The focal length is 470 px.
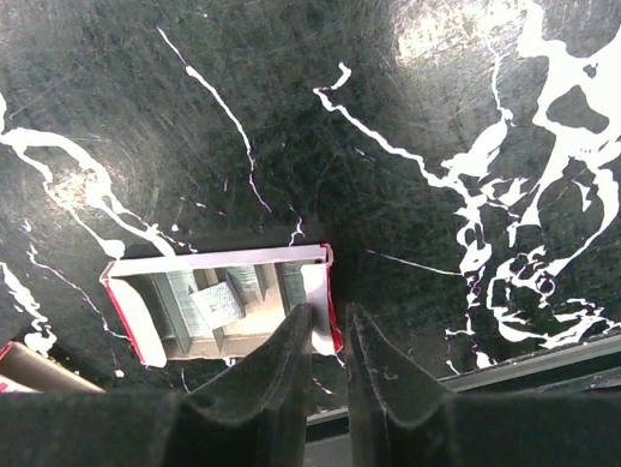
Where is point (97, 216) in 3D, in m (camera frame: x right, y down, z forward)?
(-0.063, -0.005, 0.142)

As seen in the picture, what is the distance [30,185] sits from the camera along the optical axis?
137mm

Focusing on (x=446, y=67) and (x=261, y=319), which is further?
(x=261, y=319)

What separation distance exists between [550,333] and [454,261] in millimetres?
52

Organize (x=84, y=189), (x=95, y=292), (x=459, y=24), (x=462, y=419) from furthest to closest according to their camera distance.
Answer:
1. (x=95, y=292)
2. (x=84, y=189)
3. (x=459, y=24)
4. (x=462, y=419)

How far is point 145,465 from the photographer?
1.22 inches

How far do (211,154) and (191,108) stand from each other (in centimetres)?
1.3

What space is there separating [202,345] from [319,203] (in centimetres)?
6.7

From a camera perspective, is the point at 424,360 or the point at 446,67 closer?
the point at 446,67

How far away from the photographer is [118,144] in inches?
5.10

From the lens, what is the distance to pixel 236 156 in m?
0.130

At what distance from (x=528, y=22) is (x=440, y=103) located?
0.027 m

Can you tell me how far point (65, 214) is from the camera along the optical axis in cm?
14.2

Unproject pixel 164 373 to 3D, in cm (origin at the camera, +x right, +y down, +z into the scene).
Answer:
(-5.6, 5.4, 18.0)

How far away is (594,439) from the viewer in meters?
0.031

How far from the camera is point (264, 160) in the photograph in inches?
5.15

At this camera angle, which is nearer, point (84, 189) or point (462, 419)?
point (462, 419)

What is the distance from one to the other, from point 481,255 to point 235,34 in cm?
9.5

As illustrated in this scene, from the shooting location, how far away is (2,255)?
0.495ft

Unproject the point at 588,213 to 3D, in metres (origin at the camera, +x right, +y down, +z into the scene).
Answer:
(0.083, -0.006, 0.137)

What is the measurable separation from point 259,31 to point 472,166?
0.217ft

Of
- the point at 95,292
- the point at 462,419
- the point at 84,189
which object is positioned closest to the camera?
the point at 462,419

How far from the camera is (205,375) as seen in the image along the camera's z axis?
7.06 inches
